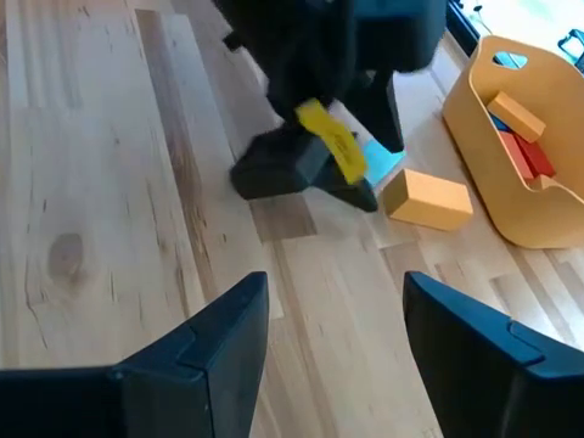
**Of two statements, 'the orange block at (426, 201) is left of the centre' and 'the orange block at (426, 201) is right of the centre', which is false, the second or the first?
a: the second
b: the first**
b

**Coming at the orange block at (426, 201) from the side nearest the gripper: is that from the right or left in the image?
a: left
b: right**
a

